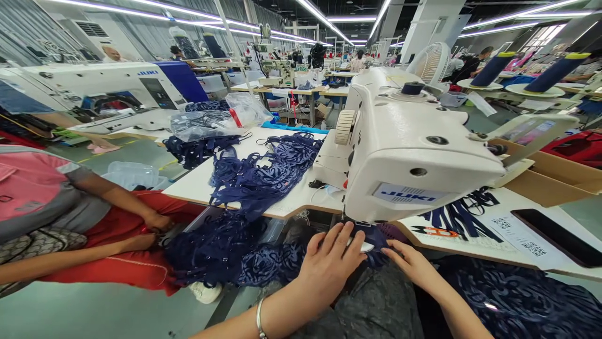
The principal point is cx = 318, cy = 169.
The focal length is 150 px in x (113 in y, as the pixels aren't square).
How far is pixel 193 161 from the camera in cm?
68.4

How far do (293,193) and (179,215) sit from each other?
921mm

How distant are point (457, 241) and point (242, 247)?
0.714 m

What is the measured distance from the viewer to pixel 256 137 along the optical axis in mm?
750

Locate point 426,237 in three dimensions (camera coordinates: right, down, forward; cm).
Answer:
(27.9, 23.4, 38.2)

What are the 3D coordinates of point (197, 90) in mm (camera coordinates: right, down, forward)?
(-836, -714, 1024)

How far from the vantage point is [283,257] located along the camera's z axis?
0.468m

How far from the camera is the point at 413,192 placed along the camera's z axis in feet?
0.391

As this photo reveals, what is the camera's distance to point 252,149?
0.673 meters

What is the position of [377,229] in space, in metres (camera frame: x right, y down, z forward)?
(0.111, 0.154, 0.282)

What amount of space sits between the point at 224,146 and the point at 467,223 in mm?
928

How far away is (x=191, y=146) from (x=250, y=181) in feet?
1.536

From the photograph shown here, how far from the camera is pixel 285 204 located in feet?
1.482

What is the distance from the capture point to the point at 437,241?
1.234ft

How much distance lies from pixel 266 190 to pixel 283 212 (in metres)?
0.097

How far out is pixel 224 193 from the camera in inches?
17.78

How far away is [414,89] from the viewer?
0.534 ft

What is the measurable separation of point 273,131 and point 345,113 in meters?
0.656
